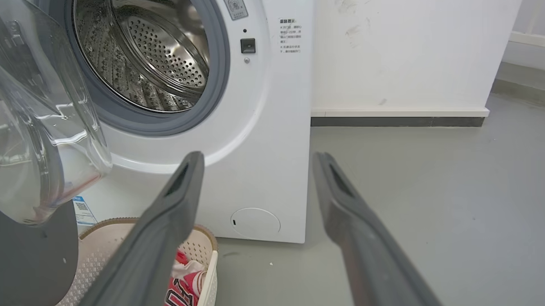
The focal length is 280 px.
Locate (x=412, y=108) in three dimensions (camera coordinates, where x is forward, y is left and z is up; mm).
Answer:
(1073, -524, 171)

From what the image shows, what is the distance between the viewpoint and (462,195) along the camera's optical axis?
2.680 ft

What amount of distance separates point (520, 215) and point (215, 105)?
0.828m

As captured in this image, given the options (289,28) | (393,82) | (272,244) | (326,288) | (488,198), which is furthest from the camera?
(393,82)

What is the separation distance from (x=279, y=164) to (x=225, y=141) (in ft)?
0.361

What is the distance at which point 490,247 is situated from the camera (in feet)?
2.222

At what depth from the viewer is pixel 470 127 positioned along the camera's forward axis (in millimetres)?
1108

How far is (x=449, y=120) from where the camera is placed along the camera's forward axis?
109.5 centimetres

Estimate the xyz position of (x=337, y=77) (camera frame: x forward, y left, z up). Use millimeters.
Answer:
(1022, -233, 277)

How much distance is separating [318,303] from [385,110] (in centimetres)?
76.5

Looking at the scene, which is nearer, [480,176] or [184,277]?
[184,277]

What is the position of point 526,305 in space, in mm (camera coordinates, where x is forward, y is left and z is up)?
(565, -501, -302)

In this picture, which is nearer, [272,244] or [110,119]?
[110,119]

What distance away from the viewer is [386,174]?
90.4cm

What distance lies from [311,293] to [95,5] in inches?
35.33

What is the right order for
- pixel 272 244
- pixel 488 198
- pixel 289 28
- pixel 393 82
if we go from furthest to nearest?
pixel 393 82, pixel 488 198, pixel 272 244, pixel 289 28

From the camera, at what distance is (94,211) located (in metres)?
0.676

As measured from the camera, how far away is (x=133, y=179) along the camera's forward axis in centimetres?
58.8

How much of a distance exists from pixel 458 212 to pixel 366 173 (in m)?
0.261

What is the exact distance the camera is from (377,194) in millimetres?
834

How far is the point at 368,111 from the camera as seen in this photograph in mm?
1087

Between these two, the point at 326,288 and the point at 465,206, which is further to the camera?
the point at 465,206

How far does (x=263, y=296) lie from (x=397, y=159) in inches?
25.12
